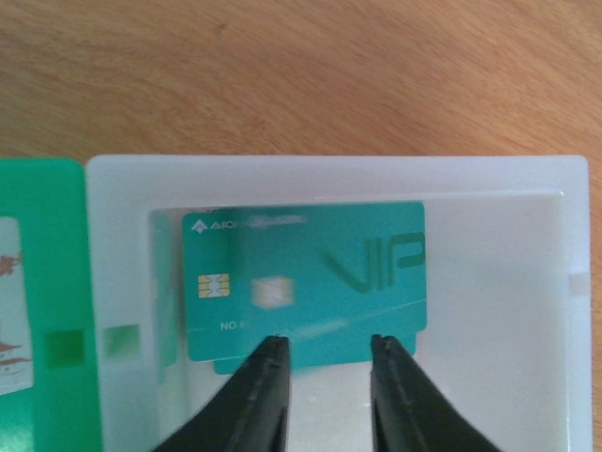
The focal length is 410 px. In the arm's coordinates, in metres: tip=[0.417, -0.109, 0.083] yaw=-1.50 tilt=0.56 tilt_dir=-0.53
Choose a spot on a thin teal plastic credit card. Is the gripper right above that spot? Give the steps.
Thin teal plastic credit card: at (306, 281)
Where the gripper would land: (277, 305)
Error right in the picture: about 0.011 m
Error up in the picture: about 0.008 m
Picture right, in the arm's axes = (cos(yaw), sin(yaw)) = (cos(-1.50), sin(-1.50)) = (0.071, -0.997)
Picture up, in the arm's axes = (-sin(yaw), cos(yaw)) = (0.997, 0.071)
Move = error right * picture right + error up * picture up = 0.011 * (0.071, -0.997) + 0.008 * (0.997, 0.071) = (0.009, -0.010) m
New position = tip + move = (0.417, -0.109) + (0.009, -0.010) = (0.426, -0.119) m
Distance to move = sqrt(0.009^2 + (-0.010)^2) = 0.013 m
Lined up (within 0.02 m)? 0.013 < 0.02, so yes
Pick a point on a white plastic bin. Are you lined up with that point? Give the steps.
White plastic bin: at (498, 189)
Where the gripper would land: (277, 305)
Error right in the picture: about 0.042 m
Error up in the picture: about 0.041 m
Picture right, in the arm's axes = (cos(yaw), sin(yaw)) = (cos(-1.50), sin(-1.50)) = (0.071, -0.997)
Picture up, in the arm's axes = (-sin(yaw), cos(yaw)) = (0.997, 0.071)
Move = error right * picture right + error up * picture up = 0.042 * (0.071, -0.997) + 0.041 * (0.997, 0.071) = (0.044, -0.039) m
New position = tip + move = (0.417, -0.109) + (0.044, -0.039) = (0.461, -0.148) m
Distance to move = sqrt(0.044^2 + (-0.039)^2) = 0.059 m
Lined up (within 0.02 m)? 0.059 >= 0.02, so no
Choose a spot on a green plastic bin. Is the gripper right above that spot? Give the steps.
Green plastic bin: at (43, 281)
Where the gripper would land: (277, 305)
Error right in the picture: about -0.058 m
Error up in the picture: about 0.021 m
Picture right, in the arm's axes = (cos(yaw), sin(yaw)) = (cos(-1.50), sin(-1.50)) = (0.071, -0.997)
Picture up, in the arm's axes = (-sin(yaw), cos(yaw)) = (0.997, 0.071)
Move = error right * picture right + error up * picture up = -0.058 * (0.071, -0.997) + 0.021 * (0.997, 0.071) = (0.017, 0.059) m
New position = tip + move = (0.417, -0.109) + (0.017, 0.059) = (0.434, -0.050) m
Distance to move = sqrt(0.017^2 + 0.059^2) = 0.061 m
Lined up (within 0.02 m)? 0.061 >= 0.02, so no
